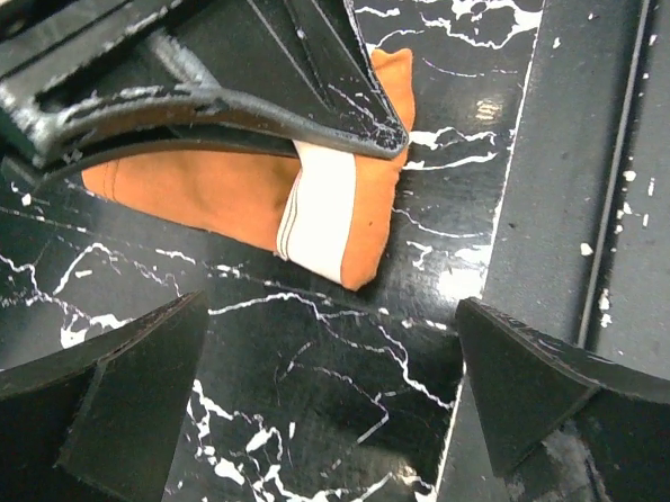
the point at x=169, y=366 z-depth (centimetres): 12
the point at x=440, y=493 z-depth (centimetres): 17
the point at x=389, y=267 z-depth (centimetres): 19
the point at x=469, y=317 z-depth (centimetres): 14
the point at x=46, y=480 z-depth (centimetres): 7
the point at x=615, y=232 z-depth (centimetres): 17
